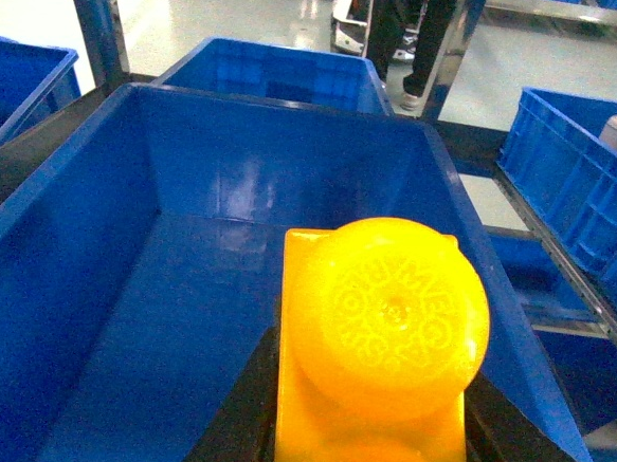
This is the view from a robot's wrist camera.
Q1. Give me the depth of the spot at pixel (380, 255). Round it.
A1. ~7 centimeters

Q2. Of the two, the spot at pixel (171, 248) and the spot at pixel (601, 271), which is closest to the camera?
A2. the spot at pixel (171, 248)

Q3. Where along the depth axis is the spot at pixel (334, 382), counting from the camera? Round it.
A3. ~6 centimeters

